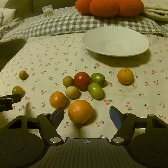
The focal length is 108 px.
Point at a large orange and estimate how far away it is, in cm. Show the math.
Position in the image: (80, 111)
Edges: (71, 103), (88, 119)
Size in the image = sqrt((88 - 71)^2 + (119 - 103)^2) = 23 px
Actual size ≈ 3.8 cm
Distance from the camera = focal length * actual size / size in the image = 108 * 3.8 / 23 = 17.8 cm
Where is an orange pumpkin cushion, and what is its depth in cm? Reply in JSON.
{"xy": [109, 5], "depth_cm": 35.3}
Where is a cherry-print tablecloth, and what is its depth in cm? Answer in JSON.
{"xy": [159, 84], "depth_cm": 21.5}
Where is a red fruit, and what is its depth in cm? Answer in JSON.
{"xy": [82, 80], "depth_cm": 21.7}
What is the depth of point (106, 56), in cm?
30.4
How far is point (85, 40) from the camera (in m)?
0.32
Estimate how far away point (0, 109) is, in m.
0.13
